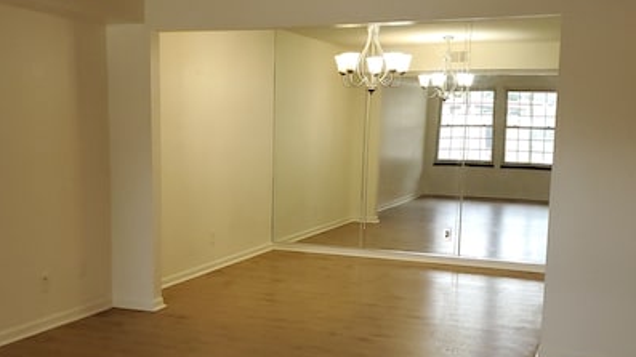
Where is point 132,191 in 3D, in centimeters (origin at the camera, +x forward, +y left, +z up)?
(561, 142, -10)

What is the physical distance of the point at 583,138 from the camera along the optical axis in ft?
15.0

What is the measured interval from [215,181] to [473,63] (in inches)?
120

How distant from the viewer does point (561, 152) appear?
4.62 metres

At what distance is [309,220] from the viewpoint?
892 centimetres

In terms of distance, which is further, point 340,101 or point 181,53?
point 340,101

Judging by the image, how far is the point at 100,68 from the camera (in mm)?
5501

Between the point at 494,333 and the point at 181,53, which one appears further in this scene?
the point at 181,53

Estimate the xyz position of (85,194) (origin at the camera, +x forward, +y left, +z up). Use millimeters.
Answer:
(5387, 1716, -117)

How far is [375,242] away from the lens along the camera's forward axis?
8.44 meters

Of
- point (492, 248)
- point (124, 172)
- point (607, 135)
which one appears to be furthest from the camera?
point (492, 248)

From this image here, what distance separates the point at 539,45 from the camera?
8.03 meters

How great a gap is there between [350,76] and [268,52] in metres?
1.01

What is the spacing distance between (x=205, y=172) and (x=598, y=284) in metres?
3.77

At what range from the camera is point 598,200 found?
457 centimetres

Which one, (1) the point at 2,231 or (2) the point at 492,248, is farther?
(2) the point at 492,248

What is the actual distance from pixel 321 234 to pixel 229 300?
3036 millimetres

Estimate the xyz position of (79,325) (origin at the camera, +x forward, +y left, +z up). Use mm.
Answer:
(5145, 1701, -1049)

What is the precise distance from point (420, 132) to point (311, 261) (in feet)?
6.22

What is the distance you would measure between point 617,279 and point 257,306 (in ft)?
8.67

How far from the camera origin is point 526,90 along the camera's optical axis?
8063 millimetres

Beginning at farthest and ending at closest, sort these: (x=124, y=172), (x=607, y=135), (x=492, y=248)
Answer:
(x=492, y=248), (x=124, y=172), (x=607, y=135)

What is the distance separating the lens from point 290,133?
339 inches
